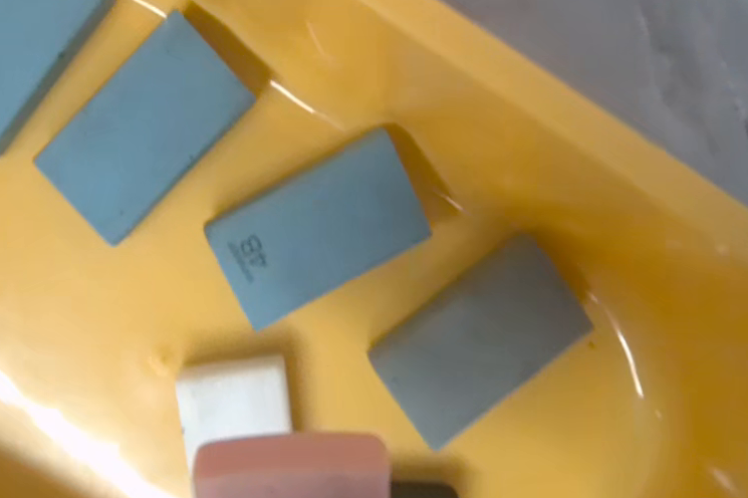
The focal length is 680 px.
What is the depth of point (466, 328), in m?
0.148
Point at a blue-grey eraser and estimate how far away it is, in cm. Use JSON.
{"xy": [21, 17], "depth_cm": 14.2}
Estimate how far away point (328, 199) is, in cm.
14.3
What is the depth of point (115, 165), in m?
0.144
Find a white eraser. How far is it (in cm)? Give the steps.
Pixel: (235, 402)
Edge pixels: (181, 419), (288, 403)
Size in pixels = sqrt((288 - 181)^2 + (419 - 403)^2) = 108 px
Actual size: about 2.4 cm
Distance = focal length * actual size / size in pixels = 680 * 2.4 / 108 = 15.1 cm
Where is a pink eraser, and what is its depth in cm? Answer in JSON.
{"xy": [288, 494], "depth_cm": 8.3}
